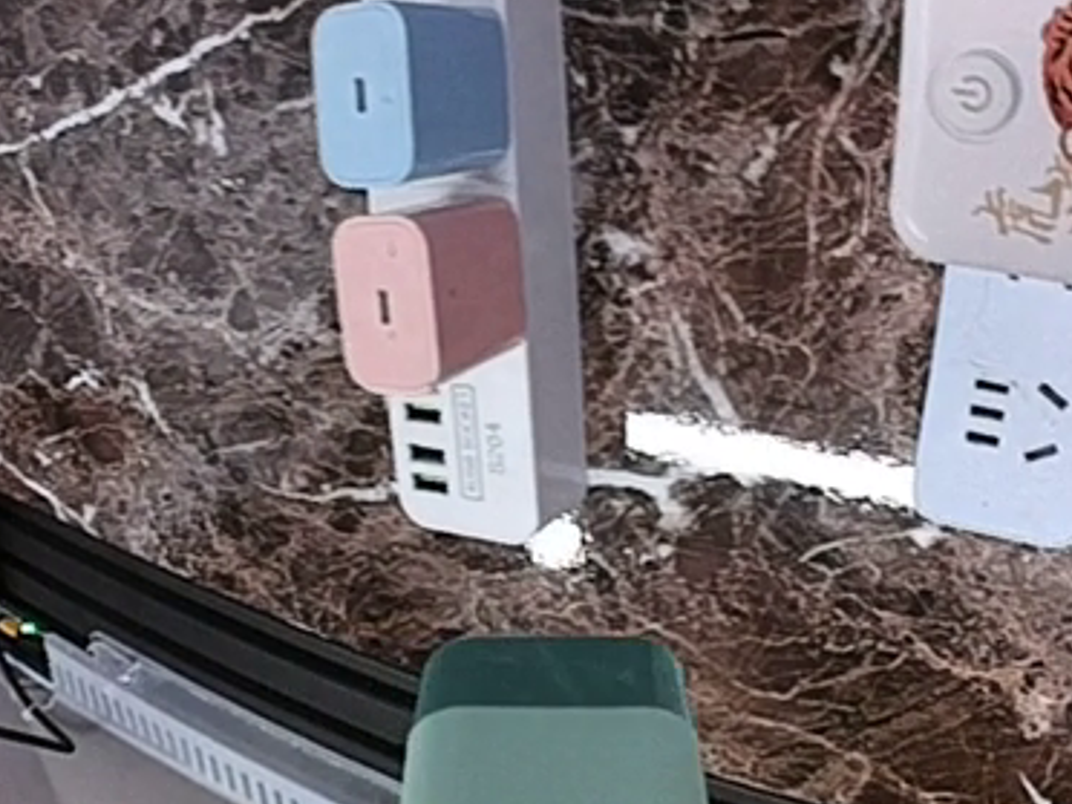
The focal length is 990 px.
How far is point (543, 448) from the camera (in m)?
0.273
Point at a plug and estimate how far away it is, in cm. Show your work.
Position in the image: (413, 102)
Edge pixels: (405, 1), (416, 179)
Span in the image = √((416 − 405)² + (179 − 1)²) = 178 px
Real span ≈ 4.0 cm
Depth = focal length × real span ÷ span in the image = 990 × 4.0 ÷ 178 = 22.2 cm
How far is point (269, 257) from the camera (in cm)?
33.8
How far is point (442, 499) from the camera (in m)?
0.287
